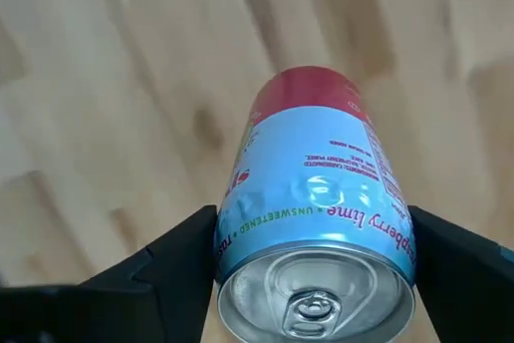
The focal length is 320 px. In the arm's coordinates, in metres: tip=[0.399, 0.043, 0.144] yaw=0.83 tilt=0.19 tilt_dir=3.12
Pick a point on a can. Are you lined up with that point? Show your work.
Can: pixel (315, 246)
Going straight down, the gripper lands at: (318, 219)
Offset right in the picture ≈ 0.000 m
Offset up in the picture ≈ 0.006 m, ignoring height (the point only appears below the landing spot because of the viewpoint)
Picture right, in the arm's axes = (cos(yaw), sin(yaw)) = (cos(0.83), sin(0.83)) = (0.675, 0.738)
Picture up, in the arm's axes = (-sin(yaw), cos(yaw)) = (-0.738, 0.675)
Move = offset right × picture right + offset up × picture up = 0.000 × (0.675, 0.738) + 0.006 × (-0.738, 0.675) = (-0.004, 0.004) m
Goal = tip + move = (0.399, 0.043) + (-0.004, 0.004) = (0.395, 0.047) m
Length of the move = √((-0.004)² + 0.004²) = 0.006 m
Lined up (within 0.02 m)? 0.006 < 0.02, so yes
